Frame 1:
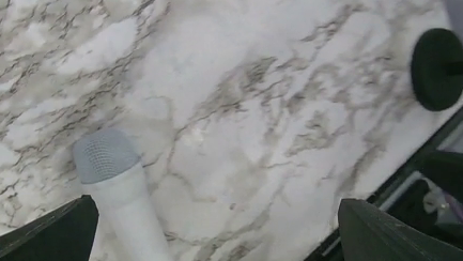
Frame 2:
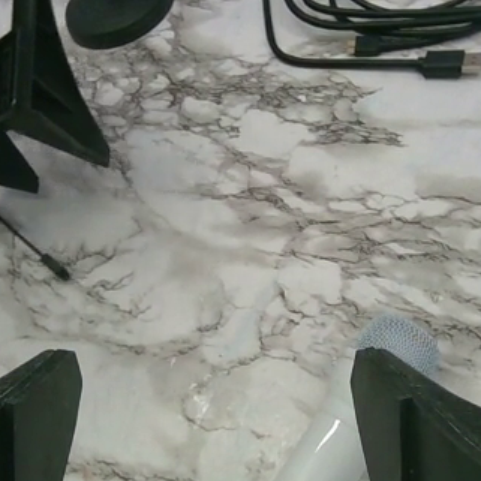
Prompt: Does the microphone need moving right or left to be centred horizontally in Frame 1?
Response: Right.

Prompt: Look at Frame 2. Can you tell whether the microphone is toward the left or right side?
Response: Right.

